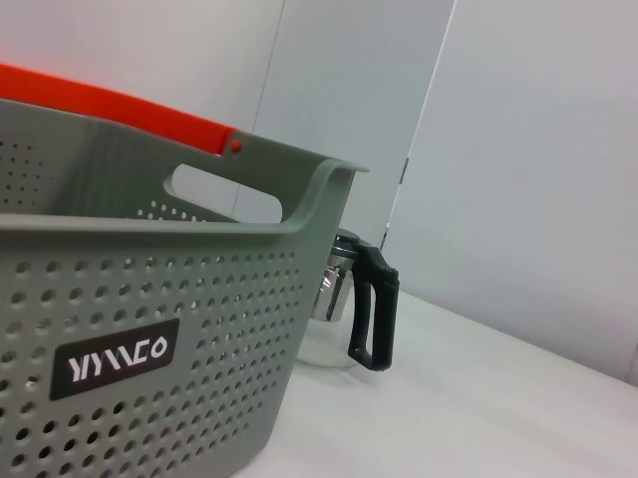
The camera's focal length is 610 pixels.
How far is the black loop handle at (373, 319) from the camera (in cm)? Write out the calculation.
Actual size ≈ 10.8 cm
Opposite edges: (371, 369), (377, 248)
Size in the image = √((377 − 371)² + (369 − 248)²) = 121 px
Depth = focal length × actual size / size in the image = 610 × 10.8 / 121 = 54.4 cm
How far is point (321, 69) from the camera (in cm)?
70.9
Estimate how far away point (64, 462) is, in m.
0.232
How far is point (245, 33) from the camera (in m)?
0.594
